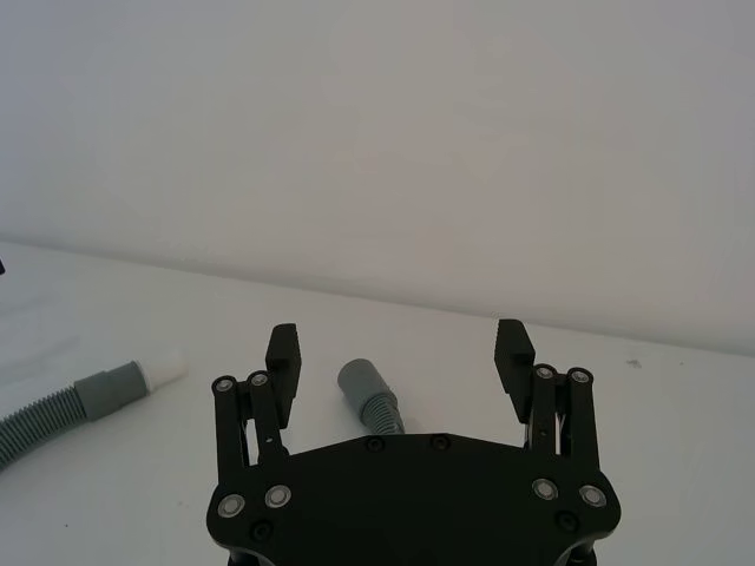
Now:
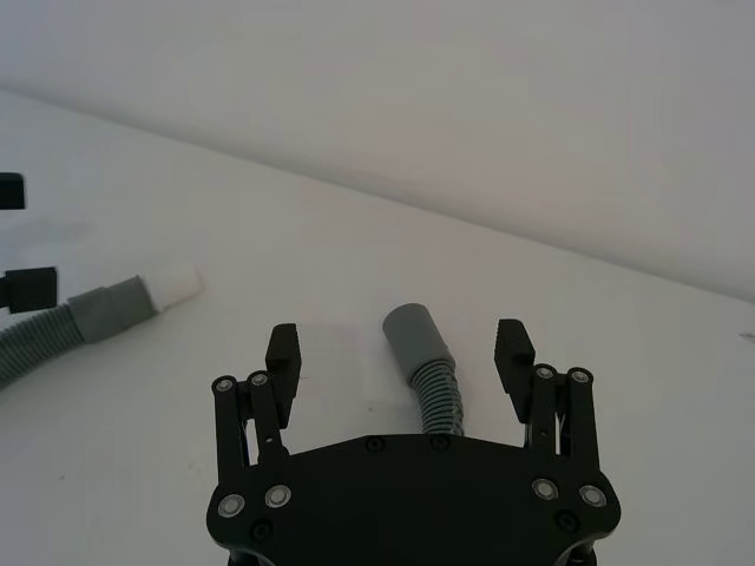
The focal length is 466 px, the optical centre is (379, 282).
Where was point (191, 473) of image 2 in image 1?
[181, 511]
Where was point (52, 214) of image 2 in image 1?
[54, 327]
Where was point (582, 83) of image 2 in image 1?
[466, 194]
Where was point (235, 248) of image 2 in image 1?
[212, 340]
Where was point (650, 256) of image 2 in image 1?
[549, 319]
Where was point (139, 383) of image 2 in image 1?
[134, 447]
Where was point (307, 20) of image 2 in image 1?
[265, 168]
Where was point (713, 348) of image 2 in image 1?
[603, 378]
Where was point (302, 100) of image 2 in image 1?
[263, 226]
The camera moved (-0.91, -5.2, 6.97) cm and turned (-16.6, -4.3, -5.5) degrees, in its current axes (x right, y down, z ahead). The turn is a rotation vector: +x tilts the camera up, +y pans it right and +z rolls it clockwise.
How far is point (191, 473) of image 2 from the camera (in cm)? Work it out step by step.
In image 1: (181, 511)
Lens distortion: small
Without the rotation = (181, 511) rotated by (16.6, 4.3, 5.5) degrees = (223, 341)
Disparity in y = 341 - 473 = -132 px
Pixels from centre = 341 - 282 = 59 px
Depth = (focal length × move down - pixels from centre × move ahead) / disparity = (466 × (-5.2) - 59 × 6.97) / (-132) = (-2423.2 - 411.23) / (-132) = -2834.43 / (-132) = 21.5 cm
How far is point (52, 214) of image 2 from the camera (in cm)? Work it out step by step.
In image 1: (54, 327)
Lens distortion: small
Without the rotation = (54, 327) rotated by (16.6, 4.3, 5.5) degrees = (101, 163)
Disparity in y = 163 - 214 = -51 px
Pixels from centre = 163 - 282 = -119 px
Depth = (focal length × move down - pixels from centre × move ahead) / disparity = (466 × (-5.2) - (-119) × 6.97) / (-51) = (-2423.2 - (-829.43)) / (-51) = -1593.77 / (-51) = 31.3 cm
